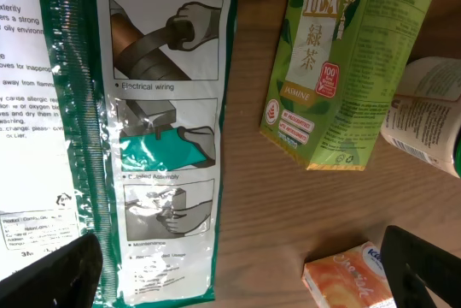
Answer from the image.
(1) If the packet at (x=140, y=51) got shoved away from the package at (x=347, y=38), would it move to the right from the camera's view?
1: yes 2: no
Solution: 2
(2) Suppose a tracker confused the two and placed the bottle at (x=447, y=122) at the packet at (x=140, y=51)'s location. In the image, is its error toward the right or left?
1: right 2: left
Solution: 2
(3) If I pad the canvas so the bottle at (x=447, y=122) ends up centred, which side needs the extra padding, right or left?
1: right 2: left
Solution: 1
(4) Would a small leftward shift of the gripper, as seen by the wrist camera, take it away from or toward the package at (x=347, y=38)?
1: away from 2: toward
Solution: 1
